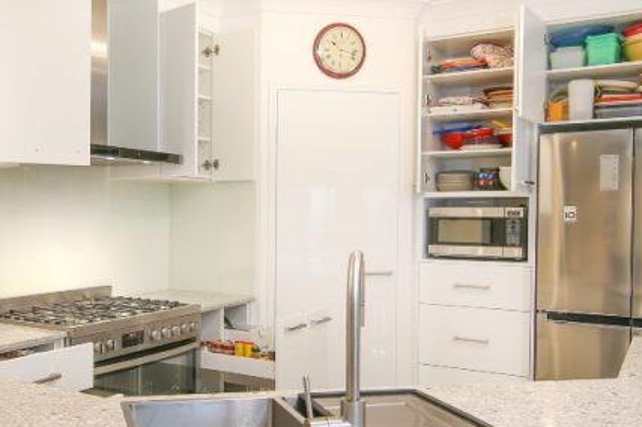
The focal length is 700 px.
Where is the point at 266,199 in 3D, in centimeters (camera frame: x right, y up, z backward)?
(-29, 7, -356)

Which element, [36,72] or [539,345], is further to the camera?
[539,345]

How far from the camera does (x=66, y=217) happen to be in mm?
3027

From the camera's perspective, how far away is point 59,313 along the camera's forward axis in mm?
2606

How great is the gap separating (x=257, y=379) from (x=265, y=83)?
145 centimetres

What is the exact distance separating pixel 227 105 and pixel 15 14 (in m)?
1.52

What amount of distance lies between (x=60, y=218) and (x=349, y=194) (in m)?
1.47

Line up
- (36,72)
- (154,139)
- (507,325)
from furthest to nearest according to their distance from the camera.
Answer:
(507,325), (154,139), (36,72)

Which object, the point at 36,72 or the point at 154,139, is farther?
the point at 154,139

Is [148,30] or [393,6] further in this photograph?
[393,6]

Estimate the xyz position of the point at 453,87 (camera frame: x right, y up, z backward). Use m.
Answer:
(0.68, 0.69, -4.10)

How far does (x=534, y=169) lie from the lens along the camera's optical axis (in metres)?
3.73

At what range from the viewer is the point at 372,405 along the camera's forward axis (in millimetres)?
1625

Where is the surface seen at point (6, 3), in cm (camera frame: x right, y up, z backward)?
(-102, 68, -213)

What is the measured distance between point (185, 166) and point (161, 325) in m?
0.77

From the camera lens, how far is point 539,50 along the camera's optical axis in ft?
11.9

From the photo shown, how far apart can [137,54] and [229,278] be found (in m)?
1.22

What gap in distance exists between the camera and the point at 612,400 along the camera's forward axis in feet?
5.60

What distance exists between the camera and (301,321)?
3480 mm

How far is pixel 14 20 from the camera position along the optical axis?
216cm

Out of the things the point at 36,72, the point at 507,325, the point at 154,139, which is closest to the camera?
the point at 36,72

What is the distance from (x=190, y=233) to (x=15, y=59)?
1714 millimetres

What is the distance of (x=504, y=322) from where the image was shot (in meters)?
3.75
